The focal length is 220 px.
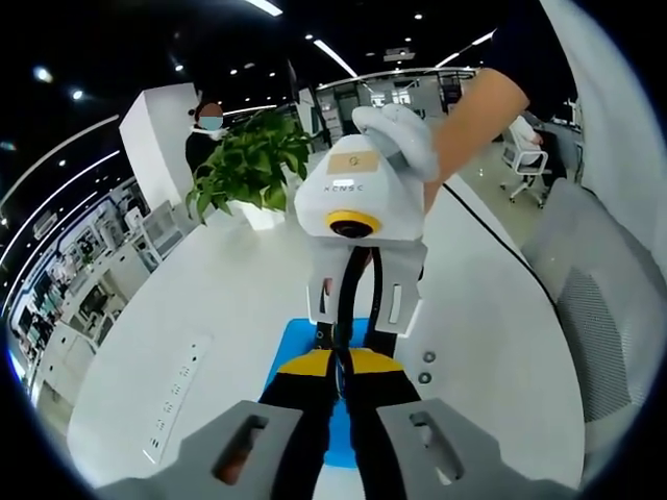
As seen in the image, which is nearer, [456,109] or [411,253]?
[411,253]

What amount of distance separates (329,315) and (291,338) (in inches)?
5.15

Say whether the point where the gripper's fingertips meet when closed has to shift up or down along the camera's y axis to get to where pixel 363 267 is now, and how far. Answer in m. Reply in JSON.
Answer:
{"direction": "up", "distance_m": 0.046}

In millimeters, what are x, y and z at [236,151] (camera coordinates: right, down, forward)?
(-264, -258, 487)

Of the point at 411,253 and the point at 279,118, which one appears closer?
the point at 411,253

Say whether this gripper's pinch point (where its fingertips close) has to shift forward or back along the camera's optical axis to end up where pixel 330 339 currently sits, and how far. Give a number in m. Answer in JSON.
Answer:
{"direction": "forward", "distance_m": 0.035}

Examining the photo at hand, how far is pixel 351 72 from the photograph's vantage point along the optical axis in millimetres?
4177

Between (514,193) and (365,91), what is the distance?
4.61 m

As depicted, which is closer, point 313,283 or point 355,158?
point 355,158

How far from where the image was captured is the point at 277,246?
54.4cm

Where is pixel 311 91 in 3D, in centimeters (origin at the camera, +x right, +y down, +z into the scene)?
(-23.7, -143.4, 158.7)

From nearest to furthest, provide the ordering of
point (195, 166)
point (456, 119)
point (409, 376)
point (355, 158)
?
point (355, 158), point (456, 119), point (409, 376), point (195, 166)

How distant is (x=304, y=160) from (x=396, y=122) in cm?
53.5

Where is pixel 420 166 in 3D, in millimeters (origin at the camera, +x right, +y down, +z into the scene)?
(42, -43, 101)

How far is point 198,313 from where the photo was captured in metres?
0.41

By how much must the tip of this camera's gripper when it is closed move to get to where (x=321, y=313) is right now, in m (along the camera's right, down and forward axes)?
(-0.015, -0.013, 0.040)

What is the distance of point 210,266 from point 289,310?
0.37 m

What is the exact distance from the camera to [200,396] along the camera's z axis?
235mm

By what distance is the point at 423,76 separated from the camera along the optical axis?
398.3cm

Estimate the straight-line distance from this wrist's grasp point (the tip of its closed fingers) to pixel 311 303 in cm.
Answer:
5.4

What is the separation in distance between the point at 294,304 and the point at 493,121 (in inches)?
15.20

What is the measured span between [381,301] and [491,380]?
0.19m

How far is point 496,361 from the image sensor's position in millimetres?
186

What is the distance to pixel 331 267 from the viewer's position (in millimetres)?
161

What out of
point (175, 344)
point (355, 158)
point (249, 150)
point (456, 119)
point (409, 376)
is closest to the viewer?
point (355, 158)

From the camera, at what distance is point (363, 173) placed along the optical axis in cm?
9.5

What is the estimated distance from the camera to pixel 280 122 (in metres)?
0.52
